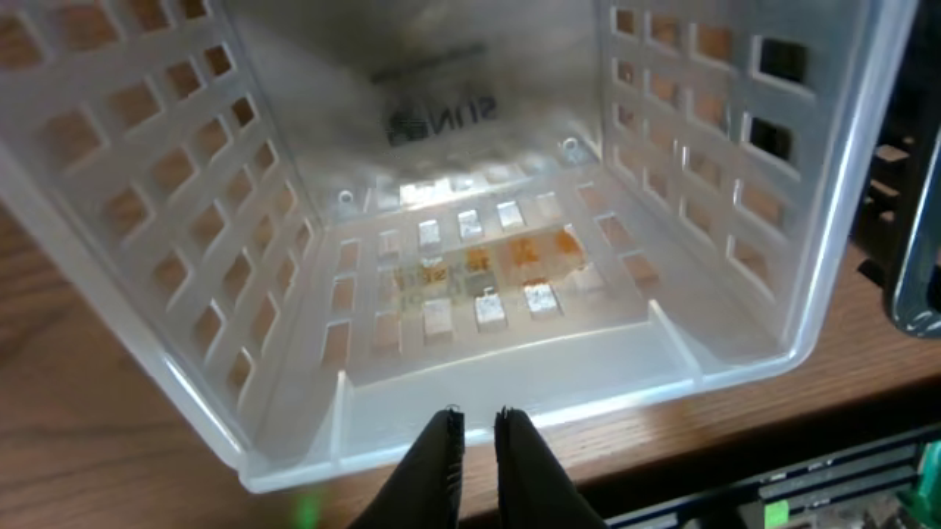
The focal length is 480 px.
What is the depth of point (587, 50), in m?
0.145
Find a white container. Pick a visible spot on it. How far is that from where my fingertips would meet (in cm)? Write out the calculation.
Where the fingertips would meet: at (470, 434), depth ≈ 9.5 cm
White container: at (400, 207), depth ≈ 16.3 cm
Forward = object depth - fingertip depth = 16.3 - 9.5 = 6.8 cm
Right of the fingertips ≈ -2.4 cm
Down from the fingertips ≈ -5.3 cm
Distance = √(forward² + right² + down²) = √(6.8² + (-2.4)² + (-5.3)²) = 8.9 cm
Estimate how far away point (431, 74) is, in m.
0.145
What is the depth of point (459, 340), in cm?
11.2
